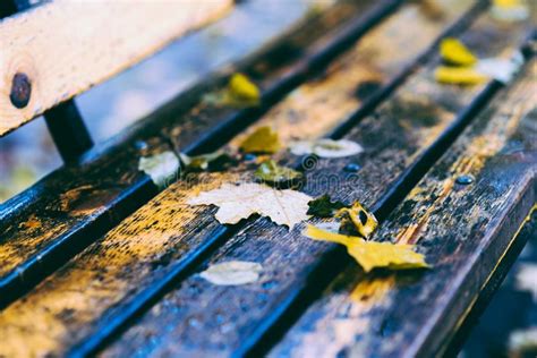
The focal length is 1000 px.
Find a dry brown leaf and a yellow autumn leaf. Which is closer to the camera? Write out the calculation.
Dry brown leaf: pixel (255, 203), depth ≈ 65.7 cm
Yellow autumn leaf: pixel (372, 250), depth ≈ 59.4 cm
Comparison: 59.4 < 65.7
Closer: yellow autumn leaf
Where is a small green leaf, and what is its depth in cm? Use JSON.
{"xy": [278, 175], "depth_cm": 69.2}
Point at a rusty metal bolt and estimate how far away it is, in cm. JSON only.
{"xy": [20, 91], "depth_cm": 70.3}
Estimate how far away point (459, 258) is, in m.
0.590
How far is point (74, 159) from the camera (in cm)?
75.2
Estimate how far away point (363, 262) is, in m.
0.581
